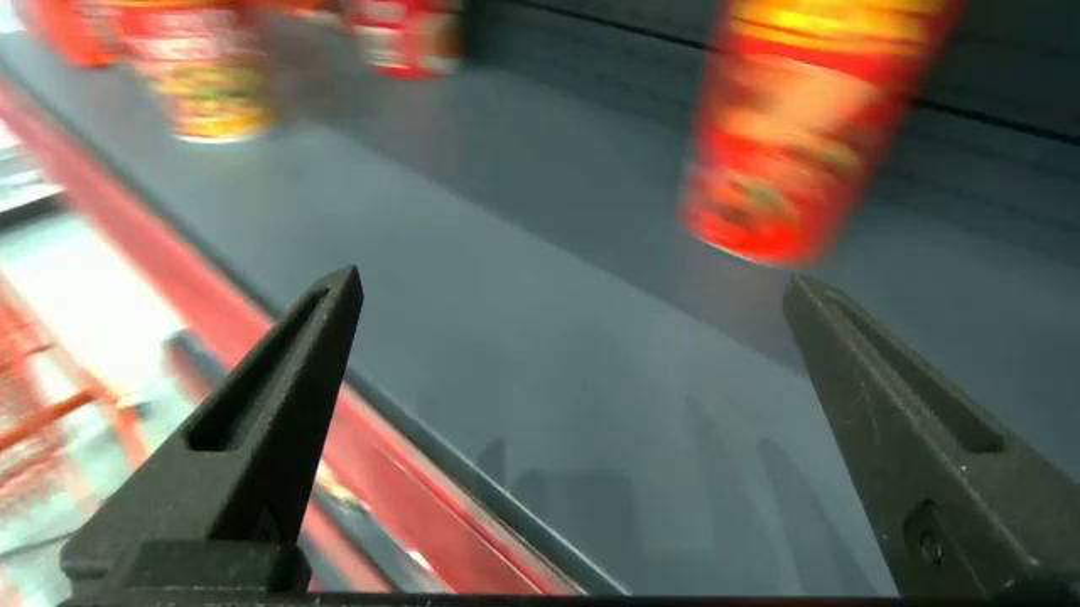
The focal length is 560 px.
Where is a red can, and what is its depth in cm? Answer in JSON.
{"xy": [407, 31], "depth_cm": 44.1}
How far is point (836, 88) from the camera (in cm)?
25.1
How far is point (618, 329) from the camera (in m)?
0.276
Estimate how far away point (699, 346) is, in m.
0.269
